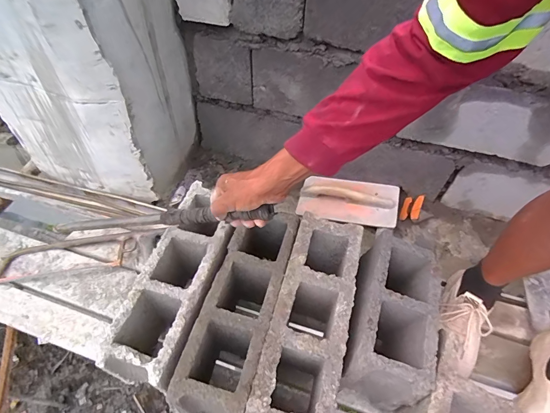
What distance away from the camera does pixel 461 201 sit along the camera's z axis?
3.486 feet

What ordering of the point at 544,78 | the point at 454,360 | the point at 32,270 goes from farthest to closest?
the point at 32,270 → the point at 544,78 → the point at 454,360

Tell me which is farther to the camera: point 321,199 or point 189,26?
point 321,199

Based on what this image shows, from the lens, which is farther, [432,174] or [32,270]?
[432,174]

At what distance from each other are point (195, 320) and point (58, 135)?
69.0 centimetres

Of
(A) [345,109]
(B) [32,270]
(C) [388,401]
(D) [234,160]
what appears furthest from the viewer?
(D) [234,160]

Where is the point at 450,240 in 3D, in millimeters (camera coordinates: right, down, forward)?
(562, 110, 1047)

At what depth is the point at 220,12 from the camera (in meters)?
0.83

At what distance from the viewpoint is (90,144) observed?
0.89 m

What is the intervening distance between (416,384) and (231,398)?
29.8 centimetres

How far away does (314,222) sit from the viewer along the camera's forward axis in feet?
2.31

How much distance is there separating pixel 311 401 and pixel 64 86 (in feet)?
2.83

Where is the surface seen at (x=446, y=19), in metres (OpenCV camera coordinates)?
(0.158, -0.173, 0.303)

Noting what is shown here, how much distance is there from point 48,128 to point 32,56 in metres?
0.24

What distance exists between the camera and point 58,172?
105.3cm

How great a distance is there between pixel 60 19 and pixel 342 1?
571mm

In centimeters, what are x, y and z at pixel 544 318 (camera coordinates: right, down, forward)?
(65.2, 27.1, 79.1)

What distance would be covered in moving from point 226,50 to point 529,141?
83.4 centimetres

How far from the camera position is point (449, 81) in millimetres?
363

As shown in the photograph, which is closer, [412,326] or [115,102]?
[412,326]

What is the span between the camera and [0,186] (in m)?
1.08

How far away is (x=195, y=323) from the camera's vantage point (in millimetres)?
574

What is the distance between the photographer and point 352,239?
683mm
